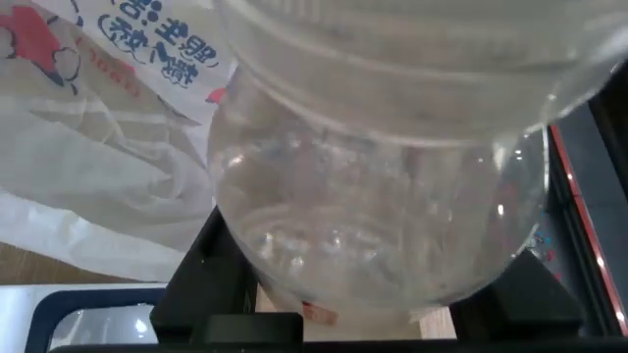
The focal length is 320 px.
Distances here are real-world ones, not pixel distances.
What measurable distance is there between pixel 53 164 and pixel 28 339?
0.131 m

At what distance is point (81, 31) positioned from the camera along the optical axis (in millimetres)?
269

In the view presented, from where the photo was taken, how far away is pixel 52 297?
172 mm

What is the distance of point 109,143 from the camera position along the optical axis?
288 mm

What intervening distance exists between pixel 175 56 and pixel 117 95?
0.069 m

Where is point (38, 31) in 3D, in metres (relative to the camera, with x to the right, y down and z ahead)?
(-0.220, -0.116, 0.257)

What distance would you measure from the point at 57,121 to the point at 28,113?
18 millimetres

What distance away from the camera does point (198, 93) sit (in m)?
0.320

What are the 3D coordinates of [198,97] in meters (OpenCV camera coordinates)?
(-0.115, -0.079, 0.324)

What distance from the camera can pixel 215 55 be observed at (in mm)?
293

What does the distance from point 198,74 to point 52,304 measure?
21.6 centimetres

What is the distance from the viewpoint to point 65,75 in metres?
0.268

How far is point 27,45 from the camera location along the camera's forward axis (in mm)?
253

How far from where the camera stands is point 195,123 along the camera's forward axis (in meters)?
0.342

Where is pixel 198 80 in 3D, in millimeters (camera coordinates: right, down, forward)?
(-110, -92, 310)

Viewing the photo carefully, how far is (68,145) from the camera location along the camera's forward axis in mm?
253
